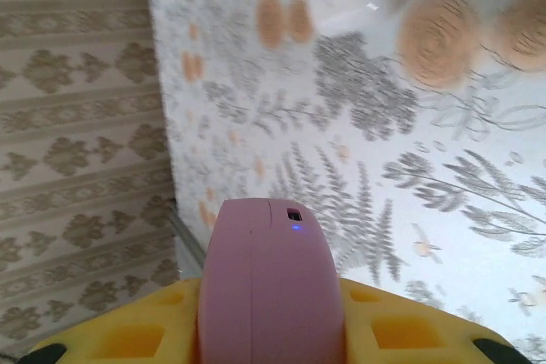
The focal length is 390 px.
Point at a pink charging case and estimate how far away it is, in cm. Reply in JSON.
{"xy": [270, 307], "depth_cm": 7.0}
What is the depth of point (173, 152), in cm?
63.6
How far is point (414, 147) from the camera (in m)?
0.19
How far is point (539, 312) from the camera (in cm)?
15.4
